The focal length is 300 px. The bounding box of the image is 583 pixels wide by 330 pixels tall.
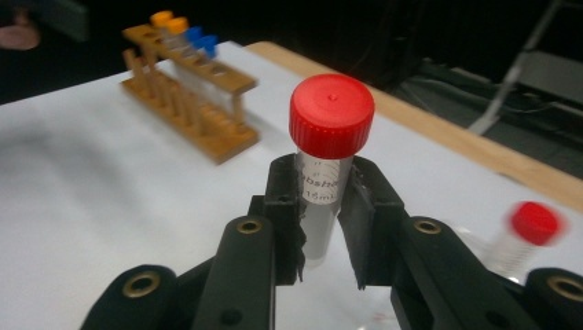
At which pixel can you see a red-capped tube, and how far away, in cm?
(330,158), 7.0 cm

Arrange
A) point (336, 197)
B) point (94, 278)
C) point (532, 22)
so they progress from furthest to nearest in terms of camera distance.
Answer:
point (532, 22)
point (94, 278)
point (336, 197)

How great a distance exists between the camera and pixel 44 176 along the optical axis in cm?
32.1

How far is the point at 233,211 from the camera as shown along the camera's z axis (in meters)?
0.299

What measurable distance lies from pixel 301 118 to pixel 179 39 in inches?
13.41

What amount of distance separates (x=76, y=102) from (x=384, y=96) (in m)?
0.481

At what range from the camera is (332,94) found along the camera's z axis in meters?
0.065

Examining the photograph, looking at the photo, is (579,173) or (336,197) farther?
(579,173)

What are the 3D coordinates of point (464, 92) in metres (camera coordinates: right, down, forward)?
(1.042, -0.436, 1.778)

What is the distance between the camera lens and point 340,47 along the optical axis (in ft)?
4.995

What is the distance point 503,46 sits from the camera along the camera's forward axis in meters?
1.718

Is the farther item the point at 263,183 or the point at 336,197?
the point at 263,183

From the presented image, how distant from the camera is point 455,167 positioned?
0.362 metres

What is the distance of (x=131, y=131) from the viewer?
0.385m

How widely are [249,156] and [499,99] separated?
152.6 centimetres

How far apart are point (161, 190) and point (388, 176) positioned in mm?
252

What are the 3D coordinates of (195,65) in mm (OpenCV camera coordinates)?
(-110, -117, 346)

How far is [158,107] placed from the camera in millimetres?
400
